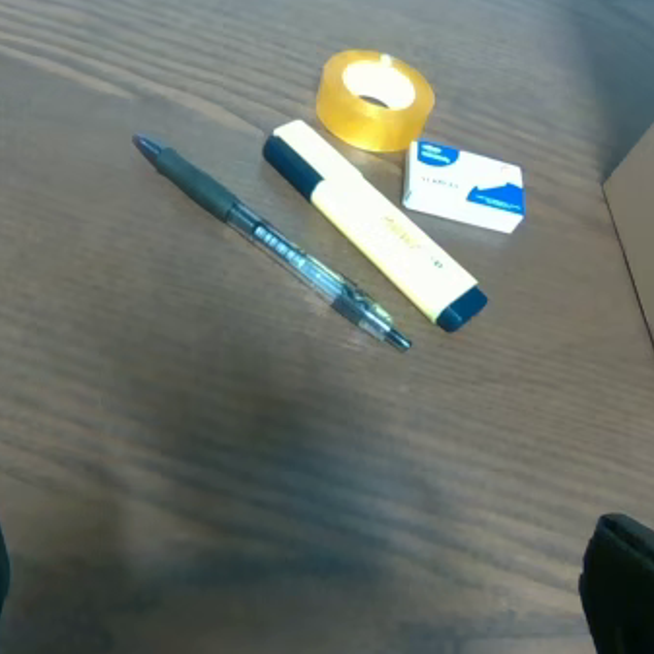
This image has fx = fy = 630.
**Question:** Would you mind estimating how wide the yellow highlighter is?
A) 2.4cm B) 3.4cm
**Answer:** A) 2.4cm

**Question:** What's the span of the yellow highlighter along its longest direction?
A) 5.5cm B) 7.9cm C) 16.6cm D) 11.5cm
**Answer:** D) 11.5cm

